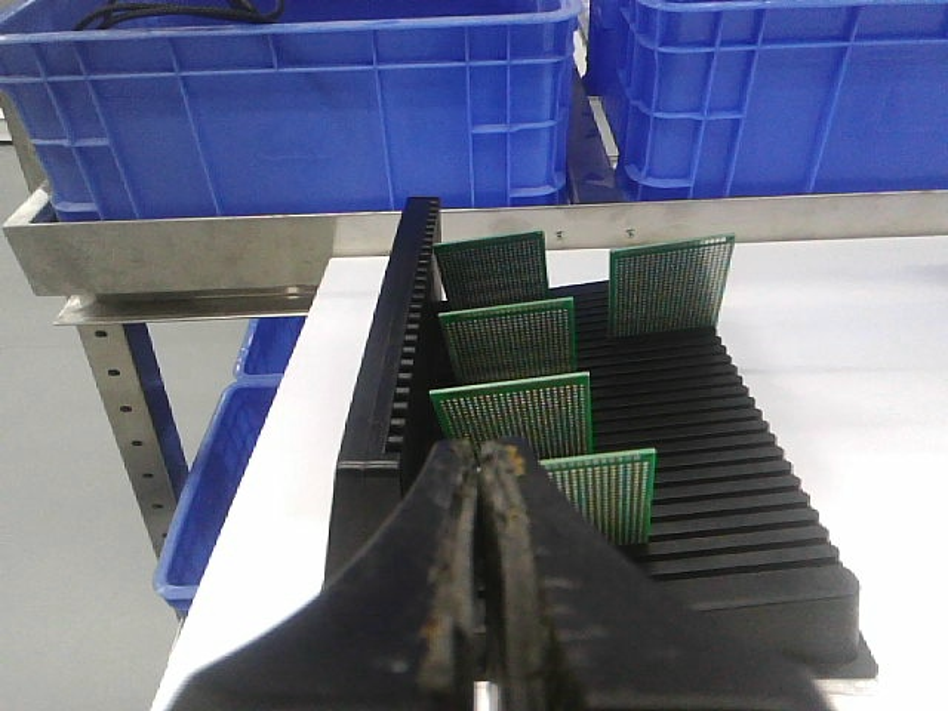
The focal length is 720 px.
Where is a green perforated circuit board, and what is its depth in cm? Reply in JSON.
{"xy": [511, 341], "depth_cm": 33.9}
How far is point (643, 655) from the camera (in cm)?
6.1
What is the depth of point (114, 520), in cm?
124.8
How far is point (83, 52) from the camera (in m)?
0.51
